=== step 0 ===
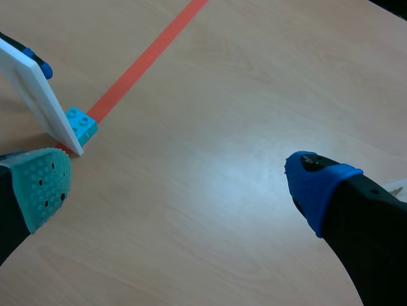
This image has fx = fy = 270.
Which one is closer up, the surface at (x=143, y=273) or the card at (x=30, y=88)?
The card at (x=30, y=88) is nearer the lens.

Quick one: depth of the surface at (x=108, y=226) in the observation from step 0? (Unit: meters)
I'd estimate 0.276 m.

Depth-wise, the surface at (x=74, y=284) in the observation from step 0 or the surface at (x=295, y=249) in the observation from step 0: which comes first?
The surface at (x=74, y=284) in the observation from step 0.

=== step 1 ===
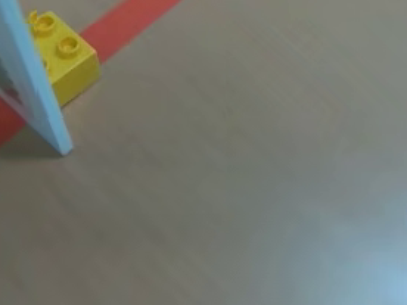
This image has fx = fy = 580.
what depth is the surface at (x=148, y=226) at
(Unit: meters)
About 0.236 m from the camera.

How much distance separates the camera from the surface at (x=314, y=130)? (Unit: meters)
It's roughly 0.253 m from the lens.

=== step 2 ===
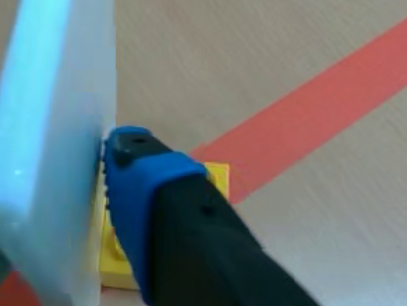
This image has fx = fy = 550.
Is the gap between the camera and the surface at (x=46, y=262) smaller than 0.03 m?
no

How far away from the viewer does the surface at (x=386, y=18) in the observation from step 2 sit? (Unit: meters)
Around 0.211 m.

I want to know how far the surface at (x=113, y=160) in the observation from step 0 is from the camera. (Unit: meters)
About 0.302 m from the camera.

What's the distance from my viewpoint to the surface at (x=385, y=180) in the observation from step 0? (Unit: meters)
The depth is 0.352 m.

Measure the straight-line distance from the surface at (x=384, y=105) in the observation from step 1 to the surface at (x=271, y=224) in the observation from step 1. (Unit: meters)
I get 0.077 m.

